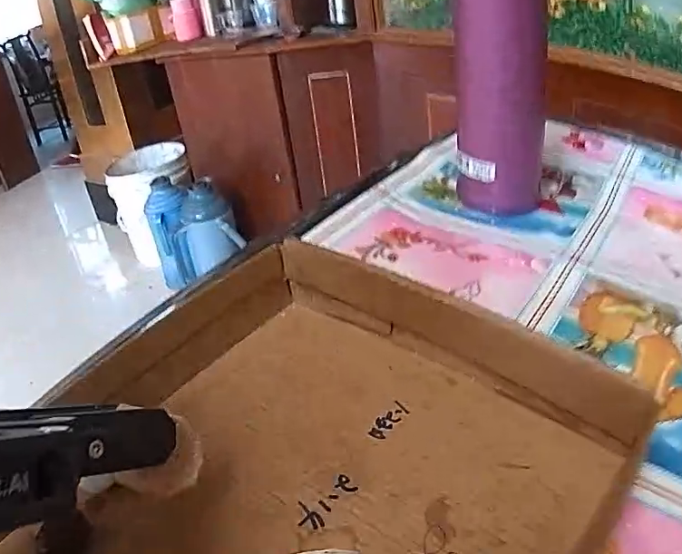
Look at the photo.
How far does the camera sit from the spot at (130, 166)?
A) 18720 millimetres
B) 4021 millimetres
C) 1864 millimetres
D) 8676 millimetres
C)
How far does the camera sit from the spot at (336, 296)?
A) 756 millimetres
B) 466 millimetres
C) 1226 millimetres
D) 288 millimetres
D)
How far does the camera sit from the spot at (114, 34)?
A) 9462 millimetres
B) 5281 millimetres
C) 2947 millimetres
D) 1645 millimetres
D)
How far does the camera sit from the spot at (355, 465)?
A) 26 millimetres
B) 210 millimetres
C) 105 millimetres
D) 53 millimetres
B)
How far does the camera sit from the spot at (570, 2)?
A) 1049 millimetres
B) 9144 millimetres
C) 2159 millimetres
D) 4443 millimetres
A)
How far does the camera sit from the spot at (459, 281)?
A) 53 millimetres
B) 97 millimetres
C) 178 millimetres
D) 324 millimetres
D)
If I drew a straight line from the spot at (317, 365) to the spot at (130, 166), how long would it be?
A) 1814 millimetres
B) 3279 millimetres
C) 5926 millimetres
A)
